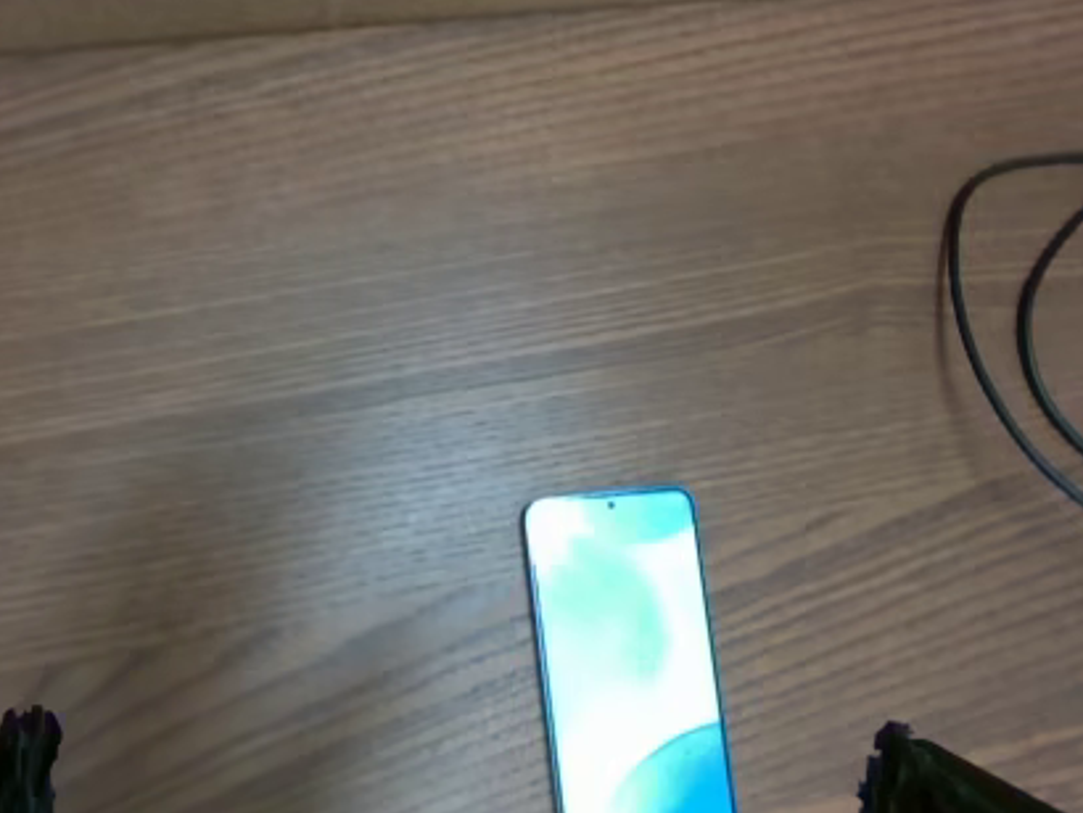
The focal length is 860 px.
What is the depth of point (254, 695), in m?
0.341
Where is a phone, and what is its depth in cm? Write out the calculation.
Position in the image: (640, 761)
Endpoints: (545, 693), (715, 672)
Size in the image = √((715 − 545)² + (693 − 672)²) = 171 px
True size ≈ 7.4 cm
Depth = focal length × true size / size in the image = 860 × 7.4 / 171 = 37.2 cm
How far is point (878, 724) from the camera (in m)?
0.380
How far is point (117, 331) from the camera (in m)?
0.351
